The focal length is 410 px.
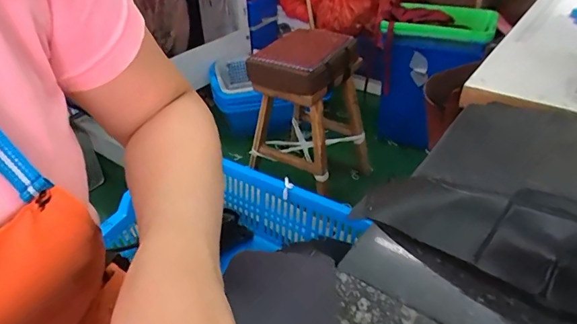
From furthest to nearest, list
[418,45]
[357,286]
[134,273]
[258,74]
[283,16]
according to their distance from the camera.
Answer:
1. [283,16]
2. [418,45]
3. [258,74]
4. [357,286]
5. [134,273]

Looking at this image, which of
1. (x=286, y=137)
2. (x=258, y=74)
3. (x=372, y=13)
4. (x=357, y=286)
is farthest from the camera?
(x=372, y=13)

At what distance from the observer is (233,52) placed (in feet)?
6.863

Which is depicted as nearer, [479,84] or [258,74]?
[479,84]

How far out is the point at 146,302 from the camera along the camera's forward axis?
0.170 meters

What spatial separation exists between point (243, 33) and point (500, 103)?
1.729 meters

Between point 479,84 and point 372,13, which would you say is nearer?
point 479,84

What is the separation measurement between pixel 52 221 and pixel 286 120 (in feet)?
4.929

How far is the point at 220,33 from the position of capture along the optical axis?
6.862 ft

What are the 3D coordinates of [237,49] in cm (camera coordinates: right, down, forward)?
(-26.1, -57.9, 209.1)

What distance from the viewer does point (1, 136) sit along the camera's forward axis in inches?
7.23

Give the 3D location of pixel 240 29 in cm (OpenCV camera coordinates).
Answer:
(-24.6, -67.9, 207.9)

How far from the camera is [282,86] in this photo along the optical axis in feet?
4.003

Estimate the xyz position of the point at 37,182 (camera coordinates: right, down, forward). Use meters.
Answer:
(-0.121, 0.010, 0.196)

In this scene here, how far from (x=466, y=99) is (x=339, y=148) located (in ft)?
3.428

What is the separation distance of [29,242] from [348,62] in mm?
1278

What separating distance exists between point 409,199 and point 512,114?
24.8cm

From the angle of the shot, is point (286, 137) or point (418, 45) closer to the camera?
point (418, 45)

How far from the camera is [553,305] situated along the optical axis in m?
0.256

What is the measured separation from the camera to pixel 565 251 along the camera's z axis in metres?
0.270

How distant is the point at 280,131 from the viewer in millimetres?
1736

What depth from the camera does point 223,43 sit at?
209.5 centimetres

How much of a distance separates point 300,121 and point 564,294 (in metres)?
1.453
